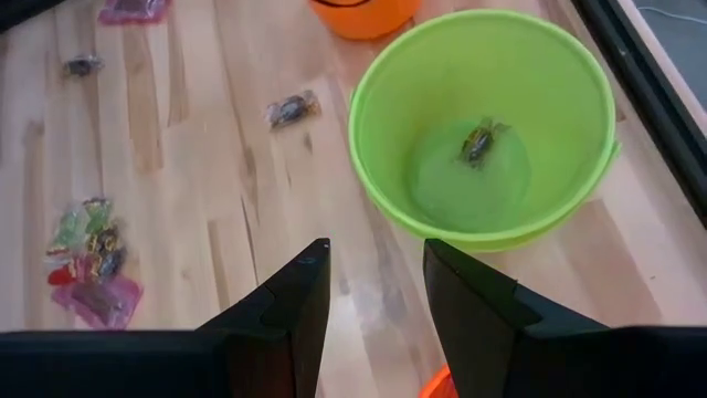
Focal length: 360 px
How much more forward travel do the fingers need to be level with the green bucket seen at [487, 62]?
17.4cm.
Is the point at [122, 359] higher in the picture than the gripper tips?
No.
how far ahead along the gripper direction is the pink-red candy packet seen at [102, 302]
22.4cm.
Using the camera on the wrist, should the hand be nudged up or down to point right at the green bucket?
Up.
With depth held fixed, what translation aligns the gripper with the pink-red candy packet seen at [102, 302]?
28.0cm to the left, 18.4cm down.
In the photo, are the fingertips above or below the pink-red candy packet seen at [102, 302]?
Above.
